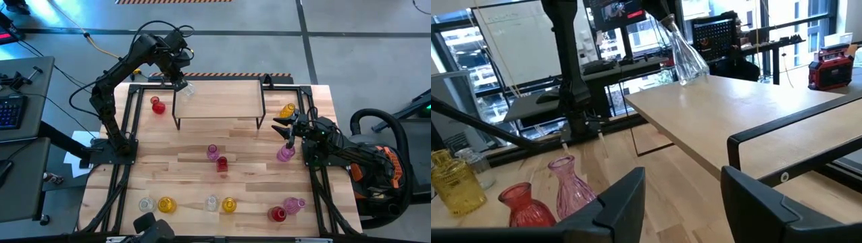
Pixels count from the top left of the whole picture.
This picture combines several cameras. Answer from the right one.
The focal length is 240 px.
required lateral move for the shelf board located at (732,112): right
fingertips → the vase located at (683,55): 39.7 centimetres
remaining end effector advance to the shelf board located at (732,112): 18.8 centimetres
